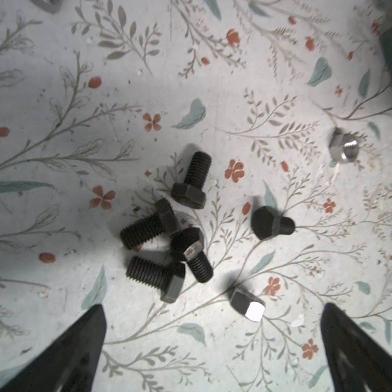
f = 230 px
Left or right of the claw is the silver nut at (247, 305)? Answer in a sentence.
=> To center on the silver nut at (247, 305), the arm must translate right.
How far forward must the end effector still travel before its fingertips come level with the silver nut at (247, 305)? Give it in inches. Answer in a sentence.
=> The along-axis distance from the fingertips to the silver nut at (247, 305) works out to 1.8 in.
